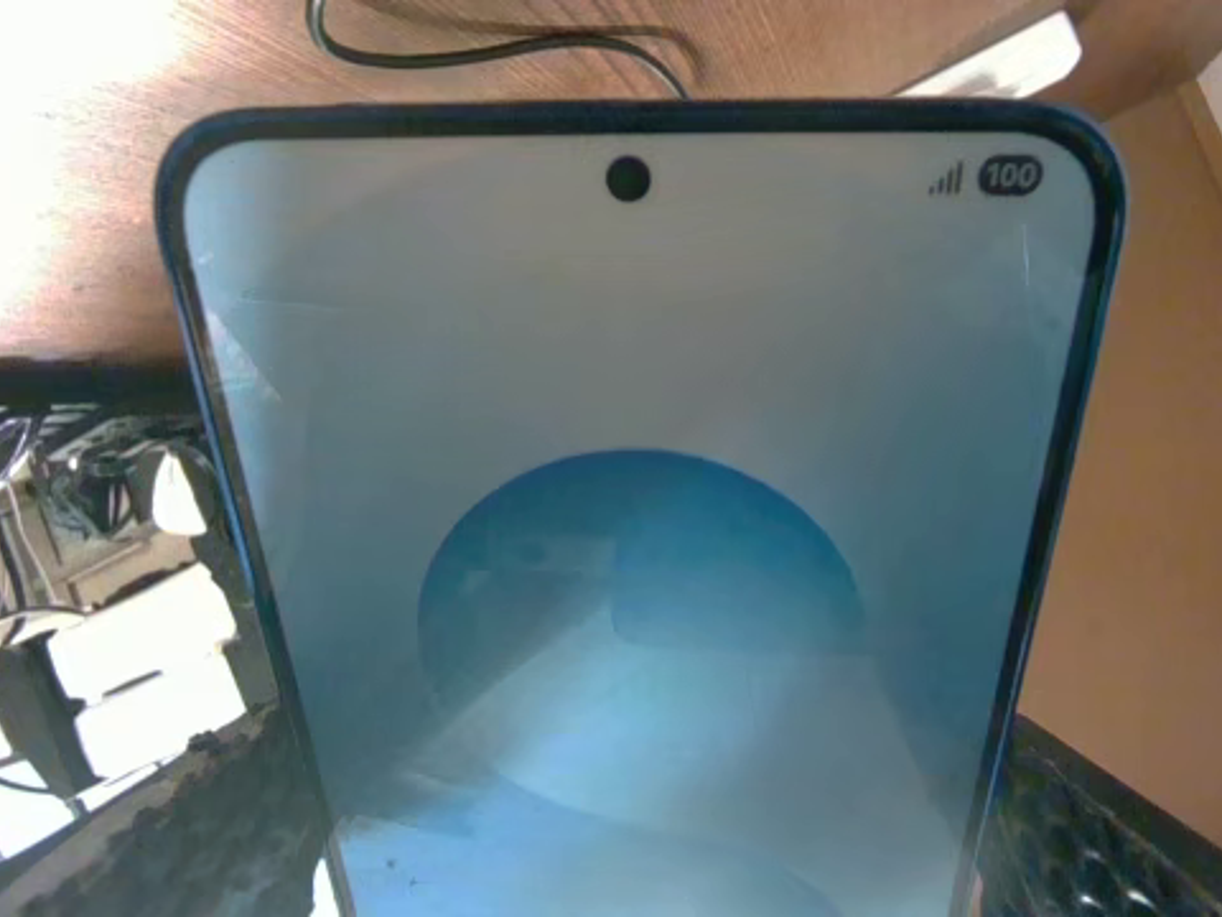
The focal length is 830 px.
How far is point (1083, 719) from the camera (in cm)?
89.1
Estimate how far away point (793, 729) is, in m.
0.08
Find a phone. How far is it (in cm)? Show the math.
Pixel: (642, 357)
Edge pixels: (230, 509), (1057, 509)
Size in the image = 1057 - 230 = 827 px
Actual size: about 7.4 cm
Distance from the camera = focal length * actual size / size in the image = 830 * 7.4 / 827 = 7.4 cm
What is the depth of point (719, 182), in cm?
6.2
